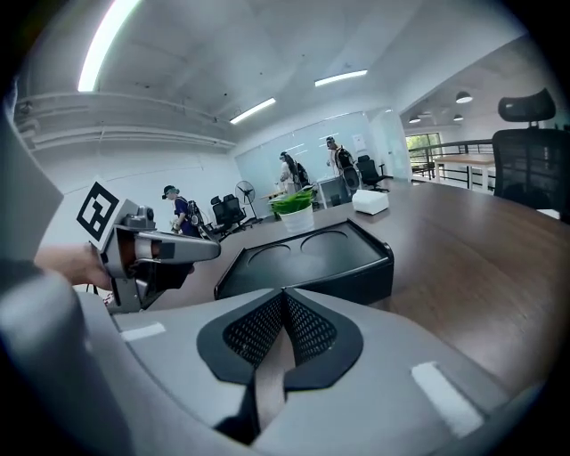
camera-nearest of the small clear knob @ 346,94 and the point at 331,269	Can't see any small clear knob.
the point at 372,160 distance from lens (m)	3.00
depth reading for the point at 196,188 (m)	3.00
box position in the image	311,256
